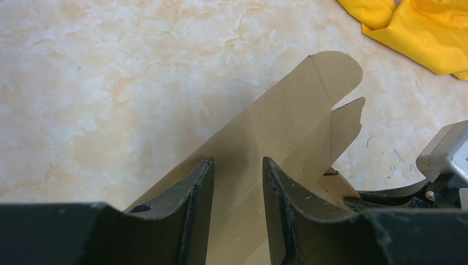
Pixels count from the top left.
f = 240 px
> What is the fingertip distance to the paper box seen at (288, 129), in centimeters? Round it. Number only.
5
